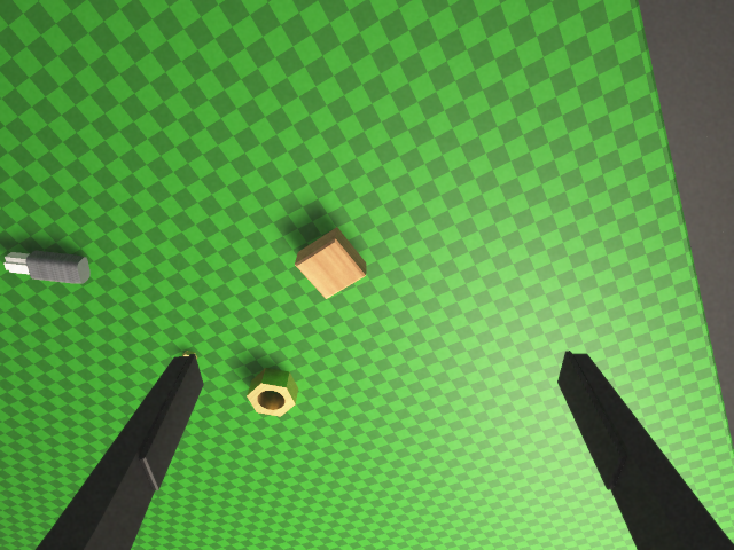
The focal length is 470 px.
[INFO] d(the block near (x=330, y=264), the plug near (x=49, y=266)): 18.0 centimetres
[INFO] d(the nut near (x=273, y=399), the spot at (x=314, y=188)): 17.8 centimetres
[INFO] d(the spot at (x=491, y=332), the spot at (x=25, y=89)): 32.1 centimetres
[INFO] d(the spot at (x=530, y=36), the spot at (x=312, y=265)): 17.1 centimetres
